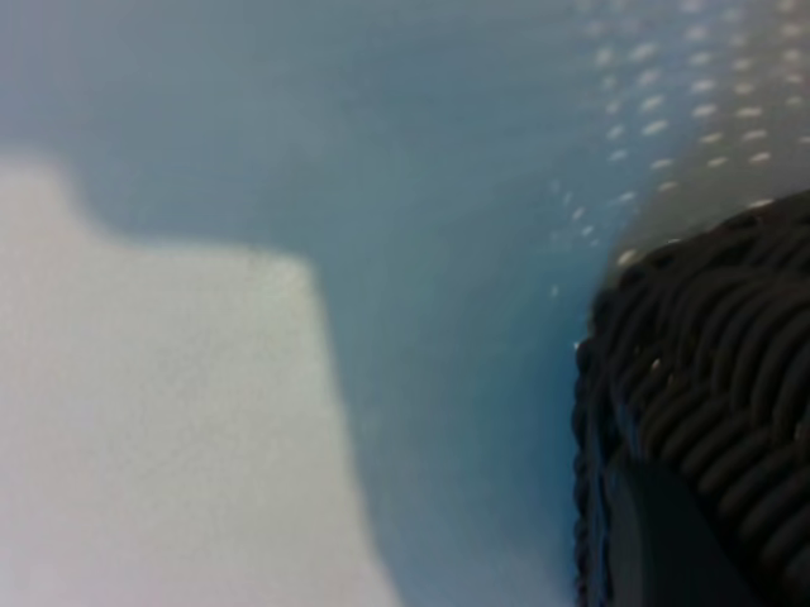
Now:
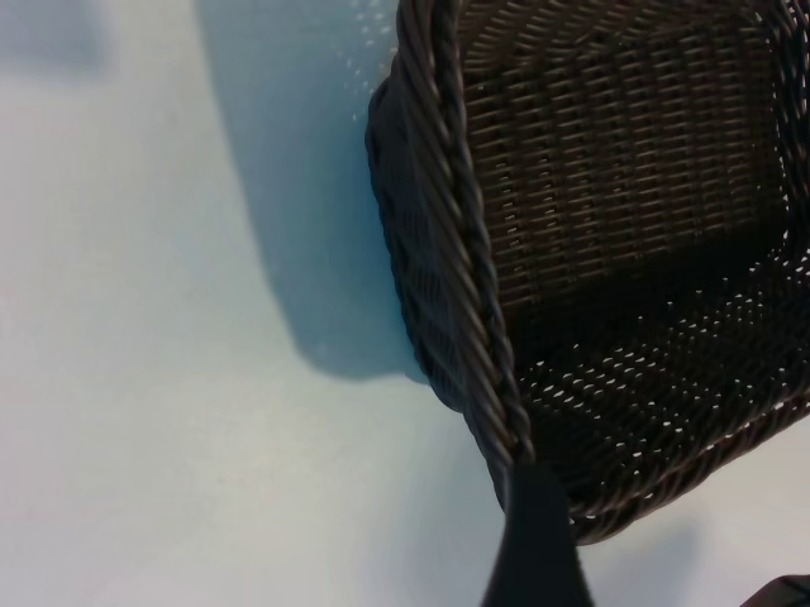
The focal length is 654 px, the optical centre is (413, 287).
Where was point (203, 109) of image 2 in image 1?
[284, 285]
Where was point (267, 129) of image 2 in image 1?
[395, 309]
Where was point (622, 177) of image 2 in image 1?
out of view
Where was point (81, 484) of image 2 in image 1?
out of view
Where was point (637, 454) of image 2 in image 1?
out of view
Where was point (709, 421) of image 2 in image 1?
out of view
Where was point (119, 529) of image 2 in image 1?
out of view
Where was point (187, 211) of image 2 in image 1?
[235, 434]
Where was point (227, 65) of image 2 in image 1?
[341, 209]
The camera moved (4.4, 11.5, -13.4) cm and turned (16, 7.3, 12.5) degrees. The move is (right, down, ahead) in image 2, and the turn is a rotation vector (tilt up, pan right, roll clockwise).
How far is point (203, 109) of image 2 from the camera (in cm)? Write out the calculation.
Match in image 1: (284, 285)
Lens distortion: small
Corrected for the turn = (284, 285) rotated by (-16, -7.3, -12.5) degrees = (210, 515)
Shift in y = 515 - 109 = 406 px
Pixels from centre = 515 - 287 = 228 px
Depth = (focal length * move down - pixels from centre * move ahead) / shift = (654 * 11.5 - 228 * (-13.4)) / 406 = (7521 - (-3055.2)) / 406 = 10576.2 / 406 = 26.0 cm
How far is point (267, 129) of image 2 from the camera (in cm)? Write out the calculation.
Match in image 1: (395, 309)
Lens distortion: small
Corrected for the turn = (395, 309) rotated by (-16, -7.3, -12.5) degrees = (334, 512)
Shift in y = 512 - 129 = 383 px
Pixels from centre = 512 - 287 = 225 px
Depth = (focal length * move down - pixels from centre * move ahead) / shift = (654 * 11.5 - 225 * (-13.4)) / 383 = (7521 - (-3015)) / 383 = 10536 / 383 = 27.5 cm
